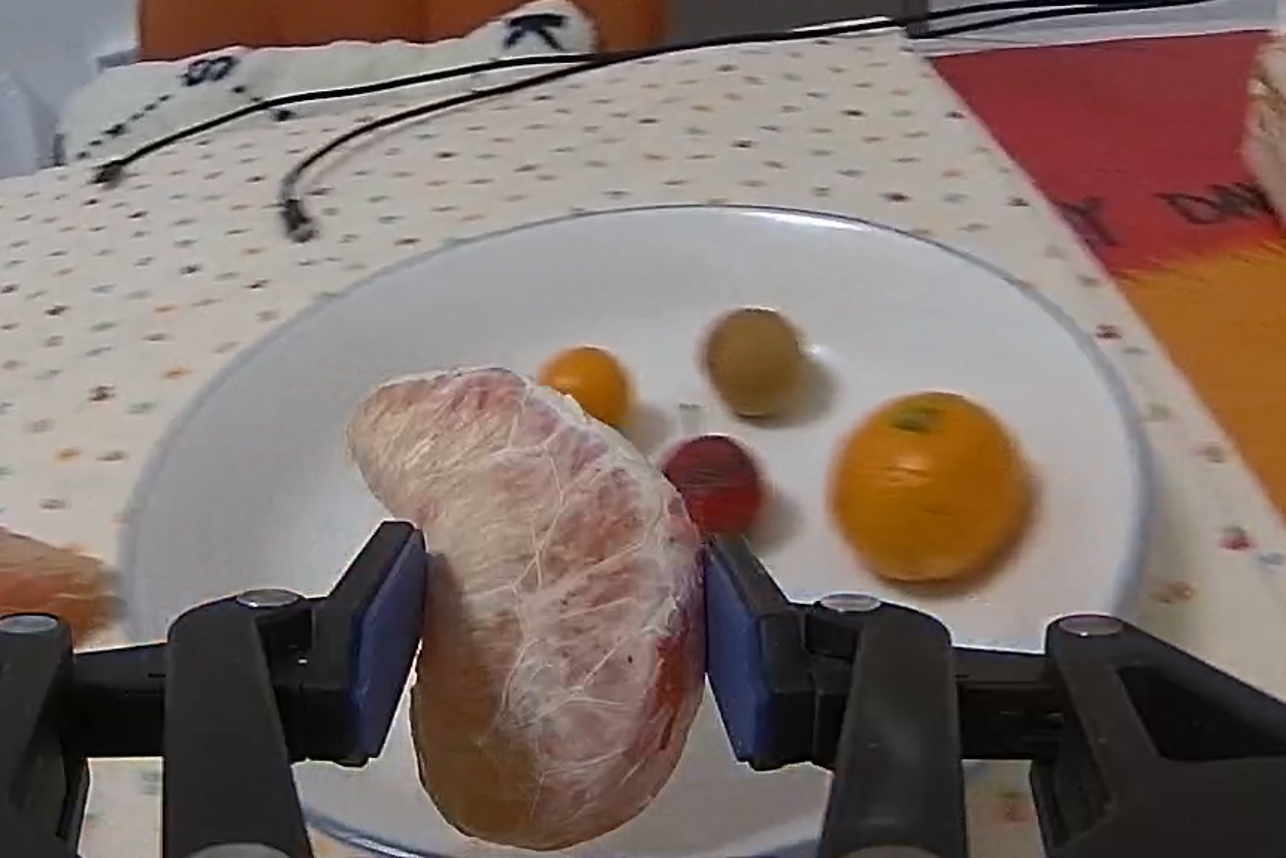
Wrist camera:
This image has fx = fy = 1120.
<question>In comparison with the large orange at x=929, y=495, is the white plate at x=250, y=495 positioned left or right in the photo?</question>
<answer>Left</answer>
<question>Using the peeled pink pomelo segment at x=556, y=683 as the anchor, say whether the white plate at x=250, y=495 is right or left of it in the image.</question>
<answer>Left</answer>
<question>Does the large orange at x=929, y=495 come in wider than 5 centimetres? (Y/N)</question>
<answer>N</answer>
